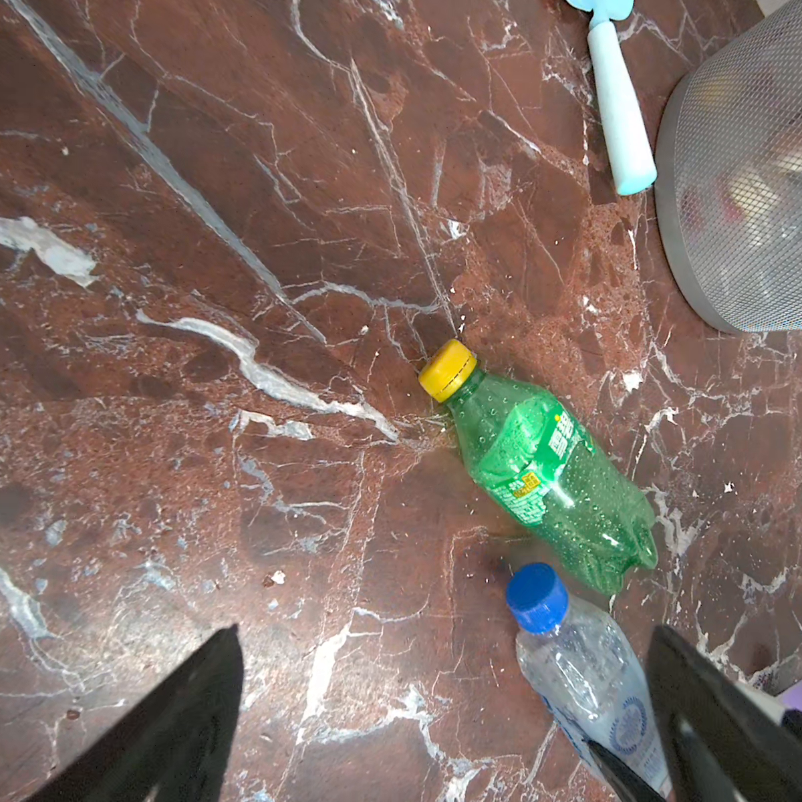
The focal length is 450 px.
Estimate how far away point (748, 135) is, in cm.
29.3
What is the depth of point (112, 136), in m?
0.180
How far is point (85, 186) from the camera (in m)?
0.175
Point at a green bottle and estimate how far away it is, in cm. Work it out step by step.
Pixel: (555, 470)
Edges: (436, 355), (635, 566)
Apparent size = √((635 - 436)² + (566 - 355)²) = 290 px
Actual size ≈ 15.4 cm
Depth = focal length × actual size / apparent size = 450 × 15.4 / 290 = 23.9 cm
